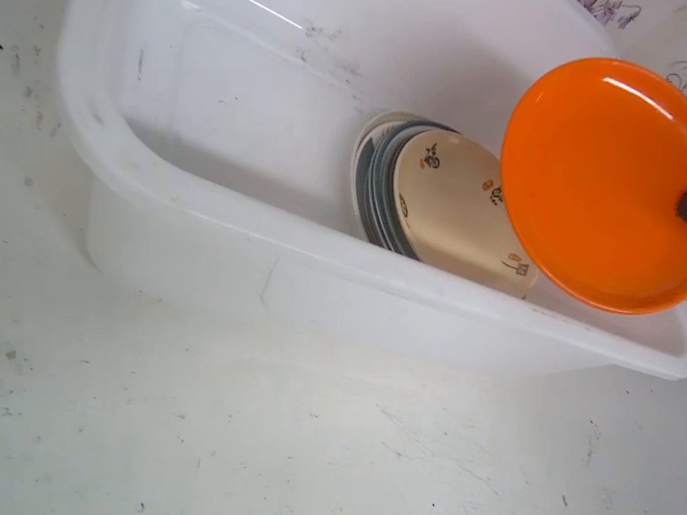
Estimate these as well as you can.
The surface at (148, 375) or the surface at (147, 156): which one is farther away from the camera? The surface at (148, 375), by depth.
Report the depth value at the surface at (111, 388). Somewhere near 0.253 metres.
How far does the surface at (276, 386) lie from the point of view of this shot? I'd estimate 0.309 metres.
